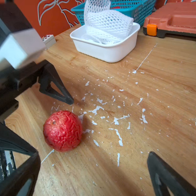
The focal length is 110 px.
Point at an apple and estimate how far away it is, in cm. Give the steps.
Location: (63, 130)
Opposite edges: (44, 136), (81, 125)
Apparent size = √((81 - 44)² + (136 - 125)²) = 39 px
Real size ≈ 6.3 cm
Distance from the camera = focal length · real size / apparent size = 110 · 6.3 / 39 = 17.8 cm
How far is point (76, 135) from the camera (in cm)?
18.3
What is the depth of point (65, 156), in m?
0.203
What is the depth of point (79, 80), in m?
0.339
